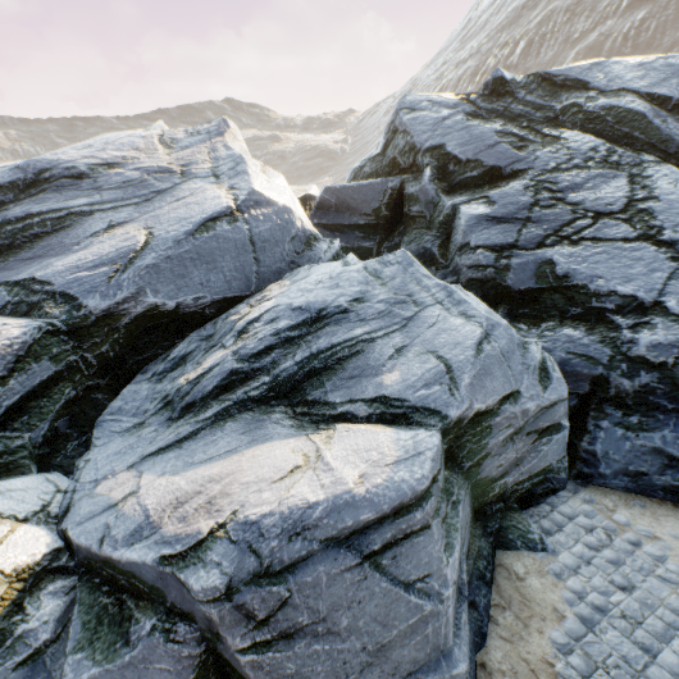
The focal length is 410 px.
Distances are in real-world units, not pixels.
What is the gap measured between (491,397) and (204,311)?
549cm

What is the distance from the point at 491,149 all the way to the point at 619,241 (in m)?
4.17

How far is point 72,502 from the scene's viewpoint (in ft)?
17.4

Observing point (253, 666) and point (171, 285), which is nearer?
point (253, 666)

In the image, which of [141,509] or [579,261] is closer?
[141,509]

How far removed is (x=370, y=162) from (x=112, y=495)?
529 inches

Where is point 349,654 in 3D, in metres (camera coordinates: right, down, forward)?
(0.08, 2.80, 3.87)

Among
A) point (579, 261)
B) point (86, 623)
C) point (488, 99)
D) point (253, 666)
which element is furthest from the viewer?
point (488, 99)

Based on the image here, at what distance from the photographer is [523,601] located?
17.4 feet

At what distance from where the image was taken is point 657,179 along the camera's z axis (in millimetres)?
8222

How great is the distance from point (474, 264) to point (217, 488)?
257 inches

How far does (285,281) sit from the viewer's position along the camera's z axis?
8.49m

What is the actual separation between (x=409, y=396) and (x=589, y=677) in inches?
130

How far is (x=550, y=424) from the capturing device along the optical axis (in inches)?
239

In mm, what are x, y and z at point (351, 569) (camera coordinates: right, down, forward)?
(102, 2091, 3908)

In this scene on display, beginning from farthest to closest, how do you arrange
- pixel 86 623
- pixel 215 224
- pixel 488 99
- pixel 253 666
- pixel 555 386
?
1. pixel 488 99
2. pixel 215 224
3. pixel 555 386
4. pixel 86 623
5. pixel 253 666

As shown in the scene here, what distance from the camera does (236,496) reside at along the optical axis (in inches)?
169

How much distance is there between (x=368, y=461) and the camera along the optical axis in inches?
170

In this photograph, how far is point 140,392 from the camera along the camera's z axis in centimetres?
711

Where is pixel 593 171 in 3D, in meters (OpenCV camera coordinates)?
(5.46, -3.65, 8.90)

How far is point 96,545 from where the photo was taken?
171 inches

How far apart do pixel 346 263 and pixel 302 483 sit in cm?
505

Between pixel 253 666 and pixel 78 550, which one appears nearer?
pixel 253 666
